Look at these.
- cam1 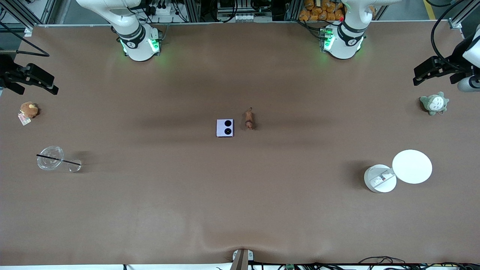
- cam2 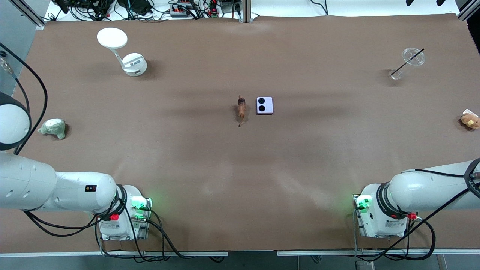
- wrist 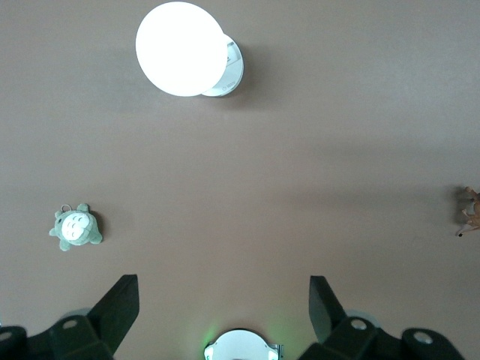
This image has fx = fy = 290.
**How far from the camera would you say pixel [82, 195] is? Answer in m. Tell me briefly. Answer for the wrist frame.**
About 0.672 m from the camera.

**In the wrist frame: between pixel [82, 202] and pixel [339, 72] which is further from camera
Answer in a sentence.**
The more distant is pixel [82, 202].

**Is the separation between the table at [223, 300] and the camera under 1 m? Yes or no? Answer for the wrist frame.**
yes

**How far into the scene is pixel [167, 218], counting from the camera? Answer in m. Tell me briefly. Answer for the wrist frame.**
Approximately 0.673 m.

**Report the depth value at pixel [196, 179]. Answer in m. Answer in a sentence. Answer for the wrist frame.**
It's 0.645 m away.

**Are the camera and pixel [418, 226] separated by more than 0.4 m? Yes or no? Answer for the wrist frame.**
yes

